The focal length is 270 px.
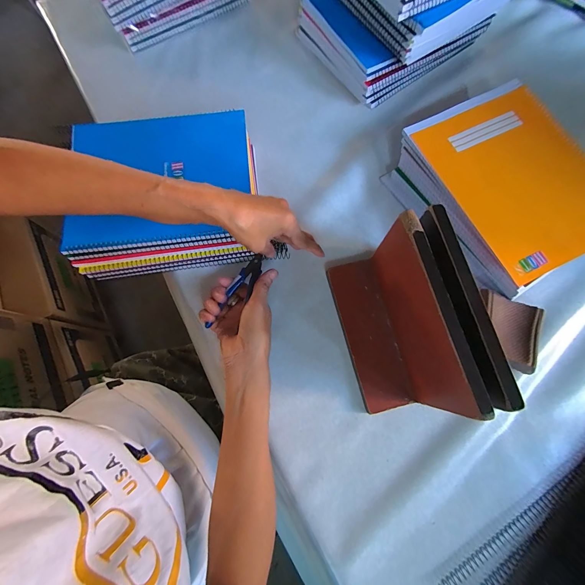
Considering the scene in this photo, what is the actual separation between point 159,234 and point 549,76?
0.735 meters

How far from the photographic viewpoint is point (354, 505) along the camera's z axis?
32.8cm

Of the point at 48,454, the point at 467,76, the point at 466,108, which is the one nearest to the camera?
the point at 48,454

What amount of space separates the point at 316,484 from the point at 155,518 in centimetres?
18.0

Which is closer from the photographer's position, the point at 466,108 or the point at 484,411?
the point at 484,411

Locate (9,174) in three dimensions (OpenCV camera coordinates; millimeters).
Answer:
(-229, -96, 222)

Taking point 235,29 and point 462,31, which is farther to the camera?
point 235,29

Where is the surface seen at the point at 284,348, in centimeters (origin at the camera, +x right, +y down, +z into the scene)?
(-1.1, 7.7, 38.0)

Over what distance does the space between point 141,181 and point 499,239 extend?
427 mm

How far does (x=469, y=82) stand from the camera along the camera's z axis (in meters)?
0.487

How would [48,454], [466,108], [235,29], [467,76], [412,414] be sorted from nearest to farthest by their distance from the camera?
[48,454], [412,414], [466,108], [467,76], [235,29]

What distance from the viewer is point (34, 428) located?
217 millimetres

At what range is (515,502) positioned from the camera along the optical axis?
330 mm

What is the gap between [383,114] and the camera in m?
0.479

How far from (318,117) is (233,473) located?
0.547 metres

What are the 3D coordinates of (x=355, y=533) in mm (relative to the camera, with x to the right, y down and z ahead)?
(73, 282, 321)

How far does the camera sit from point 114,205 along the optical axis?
26.4cm

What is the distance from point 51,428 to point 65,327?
2.777 ft

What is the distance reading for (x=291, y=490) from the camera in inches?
13.35

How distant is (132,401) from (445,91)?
2.393ft

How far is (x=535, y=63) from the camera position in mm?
509

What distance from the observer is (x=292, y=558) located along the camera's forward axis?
46.8cm

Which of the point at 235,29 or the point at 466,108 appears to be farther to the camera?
the point at 235,29
